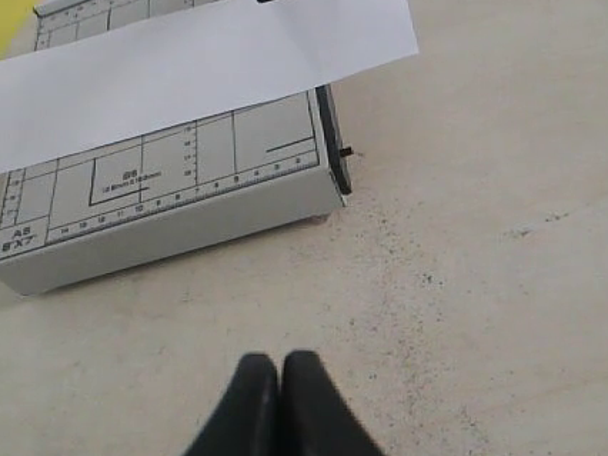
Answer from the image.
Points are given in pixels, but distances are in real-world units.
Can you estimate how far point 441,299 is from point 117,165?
approx. 18 cm
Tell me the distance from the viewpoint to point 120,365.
approx. 33 cm
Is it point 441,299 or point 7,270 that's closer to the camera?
point 441,299
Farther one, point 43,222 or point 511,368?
point 43,222
